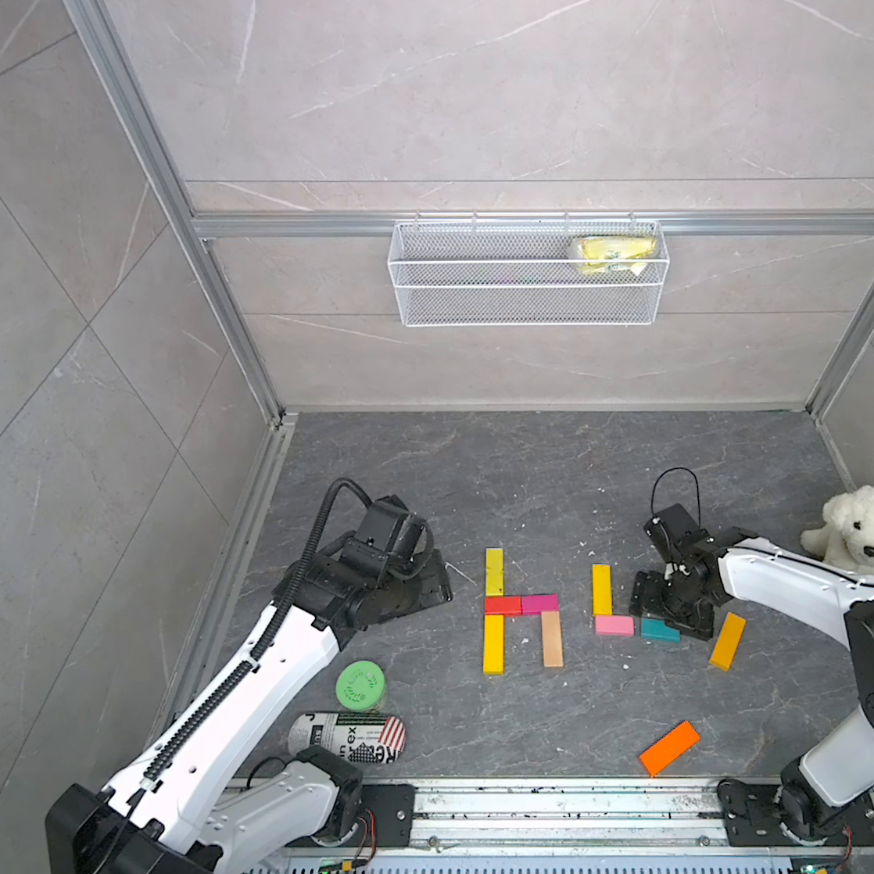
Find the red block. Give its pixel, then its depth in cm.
(494, 605), 95.3 cm
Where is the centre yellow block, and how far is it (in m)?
(494, 625), 0.907 m
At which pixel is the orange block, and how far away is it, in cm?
(683, 737), 81.0 cm
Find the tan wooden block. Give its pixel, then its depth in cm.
(551, 643), 88.8 cm
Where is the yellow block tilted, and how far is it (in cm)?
(601, 572), 97.4 cm
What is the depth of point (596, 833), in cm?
74.2
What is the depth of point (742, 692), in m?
0.861
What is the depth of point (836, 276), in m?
1.028
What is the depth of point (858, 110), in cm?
82.2
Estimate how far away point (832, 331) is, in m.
1.112
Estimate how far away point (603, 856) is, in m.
0.730
